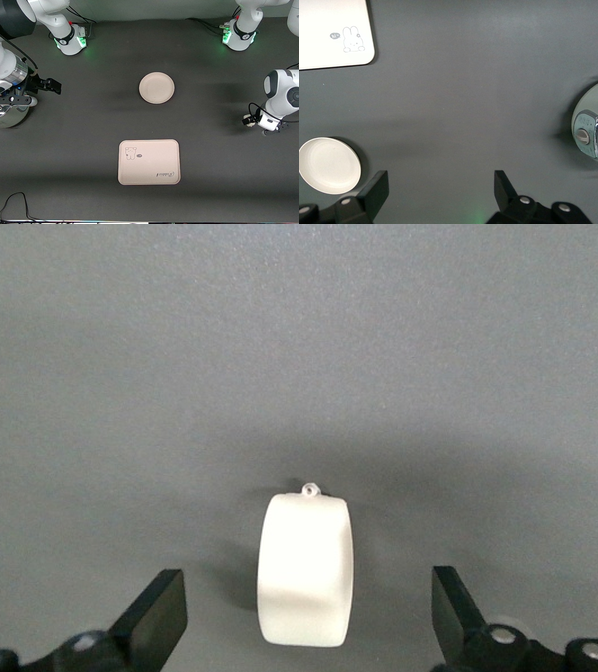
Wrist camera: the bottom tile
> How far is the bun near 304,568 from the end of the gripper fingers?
1 cm.
